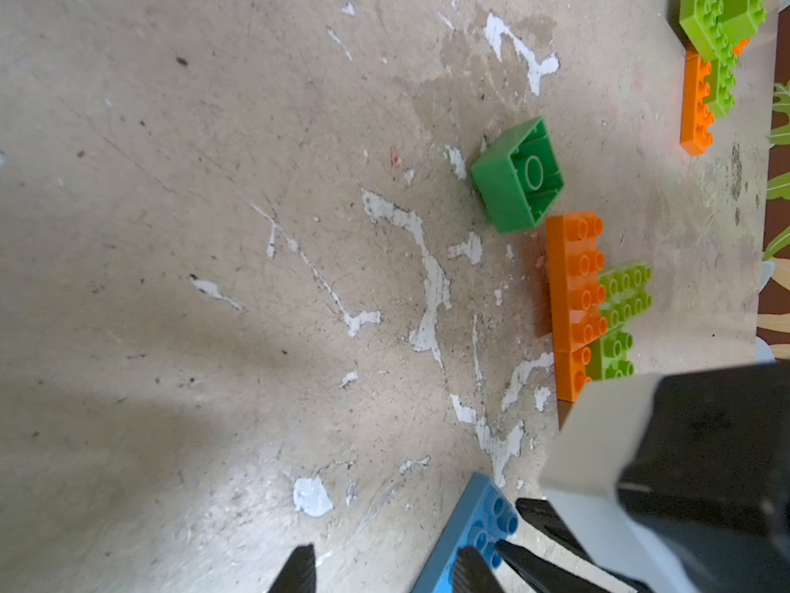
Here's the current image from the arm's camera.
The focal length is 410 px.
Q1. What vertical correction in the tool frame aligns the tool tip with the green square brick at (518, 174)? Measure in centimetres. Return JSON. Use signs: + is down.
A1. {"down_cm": -6.8}

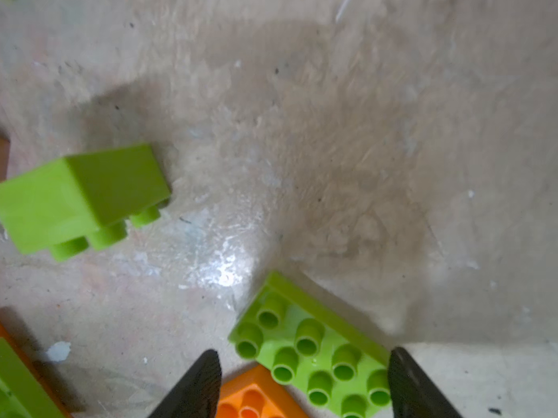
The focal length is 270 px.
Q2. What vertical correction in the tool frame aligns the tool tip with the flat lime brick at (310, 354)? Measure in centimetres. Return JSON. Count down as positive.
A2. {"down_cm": -0.4}

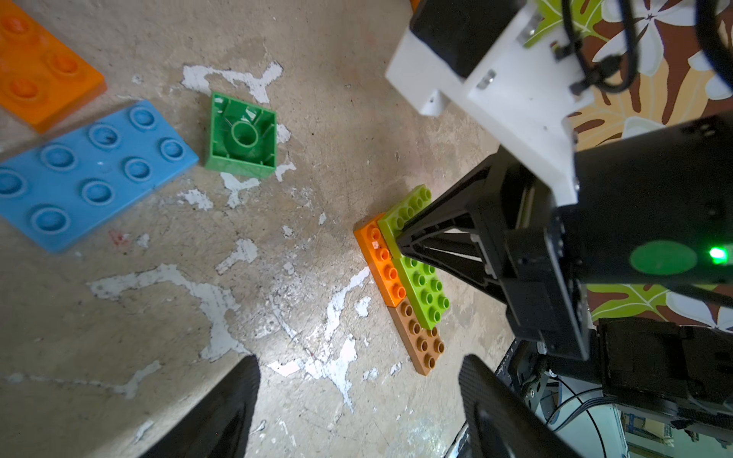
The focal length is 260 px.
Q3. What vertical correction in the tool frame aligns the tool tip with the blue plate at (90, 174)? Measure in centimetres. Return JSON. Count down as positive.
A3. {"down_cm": -5.8}

